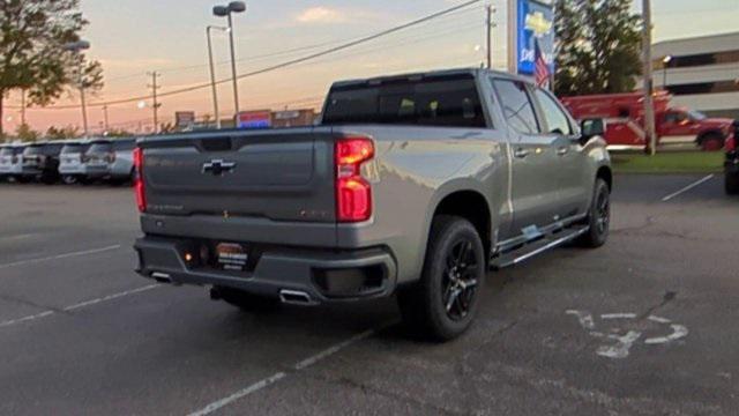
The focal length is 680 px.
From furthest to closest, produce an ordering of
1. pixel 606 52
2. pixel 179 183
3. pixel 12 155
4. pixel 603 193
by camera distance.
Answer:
1. pixel 606 52
2. pixel 12 155
3. pixel 603 193
4. pixel 179 183

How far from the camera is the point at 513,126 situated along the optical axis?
604 centimetres

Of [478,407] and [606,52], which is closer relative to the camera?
[478,407]

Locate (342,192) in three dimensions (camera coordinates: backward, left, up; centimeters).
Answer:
(-410, 16, 9)

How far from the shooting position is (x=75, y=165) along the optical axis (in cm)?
2486

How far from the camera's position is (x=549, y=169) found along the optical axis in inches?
260

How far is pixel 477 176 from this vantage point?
205 inches

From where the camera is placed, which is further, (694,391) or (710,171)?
(710,171)

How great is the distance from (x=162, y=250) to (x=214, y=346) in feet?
2.73

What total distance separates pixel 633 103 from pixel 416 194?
2912 centimetres

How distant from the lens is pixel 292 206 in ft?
14.0

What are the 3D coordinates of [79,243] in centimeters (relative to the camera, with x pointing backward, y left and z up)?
(-1097, 467, -57)

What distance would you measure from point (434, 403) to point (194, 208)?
214 centimetres

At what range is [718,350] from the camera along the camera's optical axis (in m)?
4.65

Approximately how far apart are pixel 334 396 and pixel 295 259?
2.83 feet

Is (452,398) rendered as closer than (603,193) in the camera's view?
Yes

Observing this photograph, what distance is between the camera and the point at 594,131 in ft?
25.2

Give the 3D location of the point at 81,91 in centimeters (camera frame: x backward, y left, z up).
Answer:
(-3872, 1634, 658)

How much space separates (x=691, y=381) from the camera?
413cm

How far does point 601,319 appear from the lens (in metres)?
5.45

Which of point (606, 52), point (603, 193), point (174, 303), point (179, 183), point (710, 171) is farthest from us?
point (606, 52)

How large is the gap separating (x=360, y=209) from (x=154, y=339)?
2.31 metres

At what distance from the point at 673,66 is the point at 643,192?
68428mm
